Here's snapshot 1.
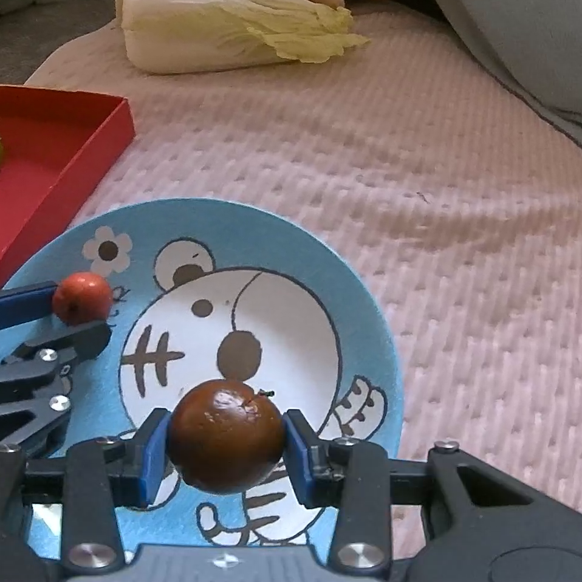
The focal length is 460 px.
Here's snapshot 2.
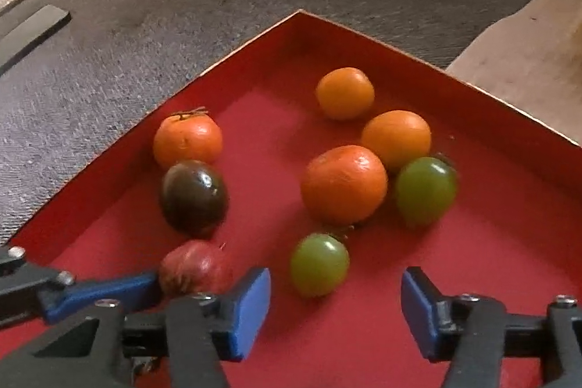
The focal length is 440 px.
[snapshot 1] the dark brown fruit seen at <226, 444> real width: 0.035 m
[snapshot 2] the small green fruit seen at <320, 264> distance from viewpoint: 0.182 m
